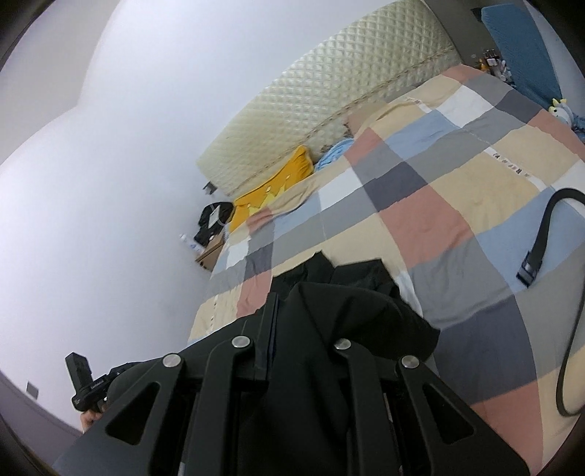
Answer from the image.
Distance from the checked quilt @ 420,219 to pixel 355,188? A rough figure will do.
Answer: approx. 12 inches
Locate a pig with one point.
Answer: not in view
